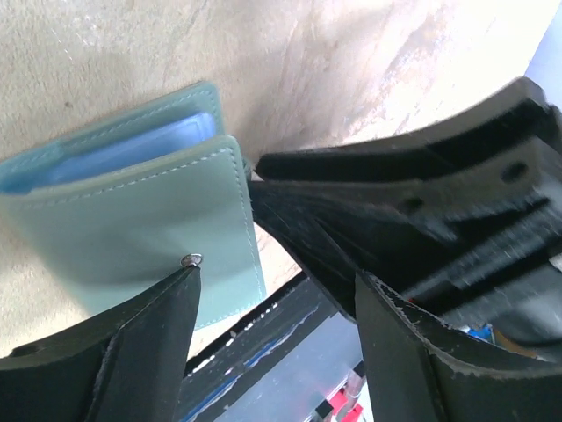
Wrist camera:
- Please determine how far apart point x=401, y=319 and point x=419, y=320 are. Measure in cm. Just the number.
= 0.5
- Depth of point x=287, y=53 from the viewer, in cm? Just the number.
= 16.6
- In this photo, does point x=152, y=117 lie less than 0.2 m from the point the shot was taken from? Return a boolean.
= True
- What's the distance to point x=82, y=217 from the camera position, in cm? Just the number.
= 11.8
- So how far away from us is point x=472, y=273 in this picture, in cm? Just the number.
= 12.2
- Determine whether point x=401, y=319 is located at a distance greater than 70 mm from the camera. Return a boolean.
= True
